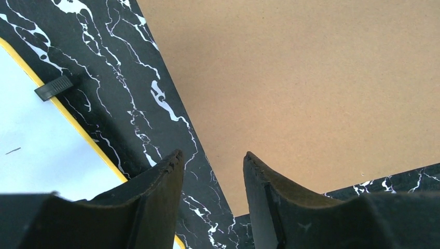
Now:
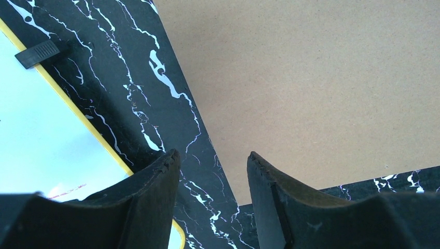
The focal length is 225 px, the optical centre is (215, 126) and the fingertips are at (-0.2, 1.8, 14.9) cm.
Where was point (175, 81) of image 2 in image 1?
[174, 106]
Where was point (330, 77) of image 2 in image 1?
[308, 99]
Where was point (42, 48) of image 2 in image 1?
[58, 83]
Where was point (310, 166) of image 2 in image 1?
[296, 176]
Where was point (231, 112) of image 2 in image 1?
[224, 132]
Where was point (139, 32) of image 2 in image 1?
[142, 66]
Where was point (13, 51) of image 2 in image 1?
[33, 86]
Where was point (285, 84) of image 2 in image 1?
[270, 106]
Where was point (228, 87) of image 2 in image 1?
[220, 111]
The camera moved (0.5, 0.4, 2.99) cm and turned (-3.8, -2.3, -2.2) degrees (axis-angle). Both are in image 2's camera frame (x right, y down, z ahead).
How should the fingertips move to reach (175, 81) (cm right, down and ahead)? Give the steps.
Match in image 1: (174, 106)
Lens distortion: small
Corrected for the turn = (174, 106) rotated by (3.8, 2.3, 2.2) degrees = (184, 90)
Shift in x = 184 - 175 = 9 px, too small to triangulate
Estimated depth: about 22.4 cm
Right of the camera: about -4.1 cm
Down from the camera: about -4.6 cm
From the fingertips = (right, down, depth) - fingertips = (-4.1, -4.6, 22.4) - (-0.2, 1.8, 14.9) = (-3.9, -6.4, 7.5) cm
If I closed now, would that point be between the fingertips? no
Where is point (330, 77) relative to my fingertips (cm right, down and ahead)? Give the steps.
Match in image 1: (308, 99)
Lens distortion: small
Corrected for the turn = (308, 99) rotated by (3.8, 2.3, 2.2) degrees = (321, 87)
Shift in y = 87 - 77 = 10 px
Pixels from centre = 87 - 126 = -39 px
Depth = (focal length * move down - pixels from centre * move ahead) / shift = (225 * 0.4 - (-39) * 2.99) / 10 = (90 - (-116.61)) / 10 = 206.61 / 10 = 20.7 cm
Right of the camera: about 10.7 cm
Down from the camera: about -4.6 cm
From the fingertips = (right, down, depth) - fingertips = (10.7, -4.6, 20.7) - (-0.2, 1.8, 14.9) = (10.9, -6.4, 5.8) cm
If I closed now, would that point be between the fingertips? no
